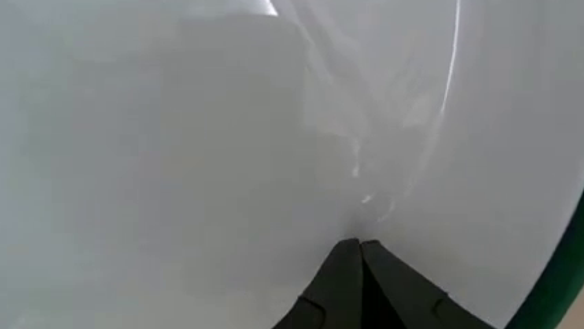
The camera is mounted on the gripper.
Prompt: depth from camera for the surface at <575, 100>
Response: about 5.1 inches

Prompt: Where in the image can you see the round white plate? (Use "NOT_FOUND" if it's out of view.)
Response: <148, 143>

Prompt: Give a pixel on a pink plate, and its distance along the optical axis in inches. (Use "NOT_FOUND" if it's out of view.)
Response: NOT_FOUND

